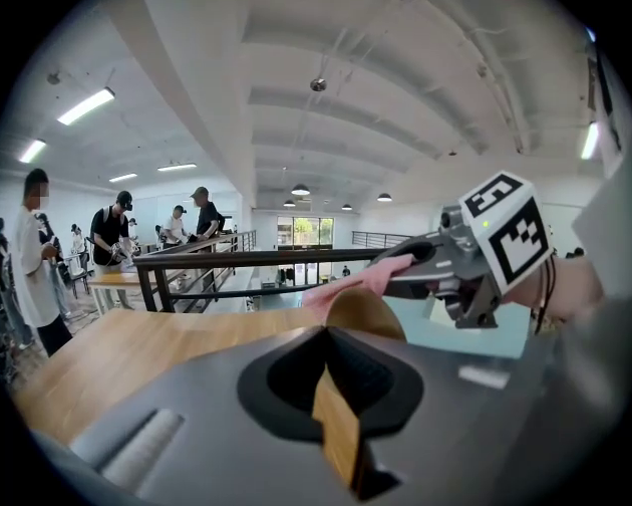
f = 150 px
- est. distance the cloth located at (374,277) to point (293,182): 7.01 meters.
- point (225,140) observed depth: 1.67 meters.
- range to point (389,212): 6.37 meters.
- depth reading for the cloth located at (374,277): 0.16 meters.
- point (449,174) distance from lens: 3.59 meters.
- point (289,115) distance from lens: 2.77 meters.
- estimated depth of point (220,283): 2.27 meters.
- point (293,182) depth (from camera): 6.32 meters.
